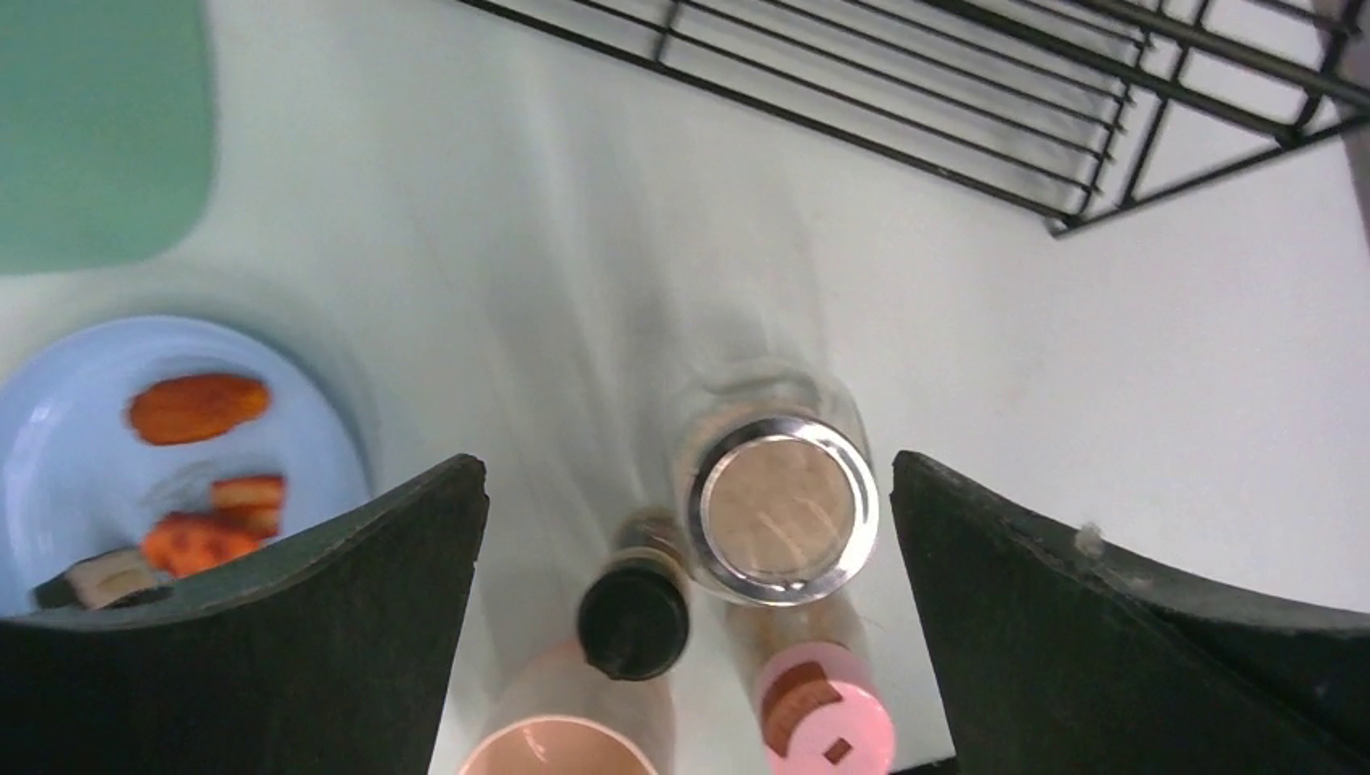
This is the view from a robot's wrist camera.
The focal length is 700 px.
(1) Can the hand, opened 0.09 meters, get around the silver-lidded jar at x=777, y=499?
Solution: Yes.
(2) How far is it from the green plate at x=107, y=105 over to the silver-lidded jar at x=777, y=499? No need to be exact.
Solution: Around 0.31 meters.
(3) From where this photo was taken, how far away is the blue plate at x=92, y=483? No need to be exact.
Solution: Around 0.35 meters.
